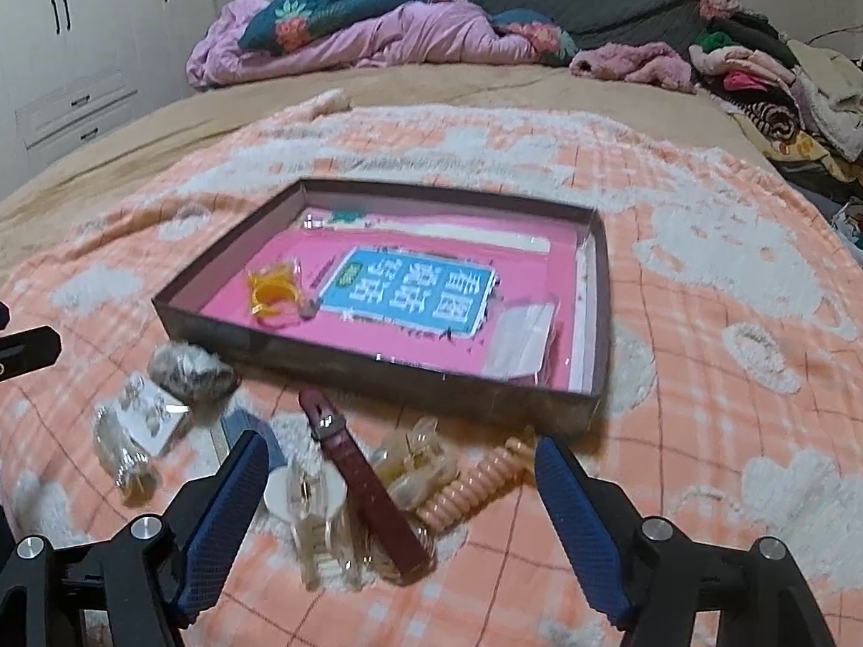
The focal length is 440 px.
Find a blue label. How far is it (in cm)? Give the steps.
Pixel: (406, 291)
Opposite edges: (331, 273), (487, 305)
Apparent span = √((487 − 331)² + (305 − 273)²) = 159 px
Physical span ≈ 12.8 cm
Distance from the camera = focal length × physical span / apparent span = 440 × 12.8 / 159 = 35.4 cm
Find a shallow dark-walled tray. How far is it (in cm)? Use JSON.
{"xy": [378, 369], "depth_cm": 23.8}
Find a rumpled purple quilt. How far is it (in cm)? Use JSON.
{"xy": [371, 37], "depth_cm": 131.8}
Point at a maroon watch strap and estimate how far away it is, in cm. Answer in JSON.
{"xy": [367, 491], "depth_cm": 18.6}
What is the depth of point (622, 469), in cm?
20.7
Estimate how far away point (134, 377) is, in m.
0.272
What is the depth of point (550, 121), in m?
0.693
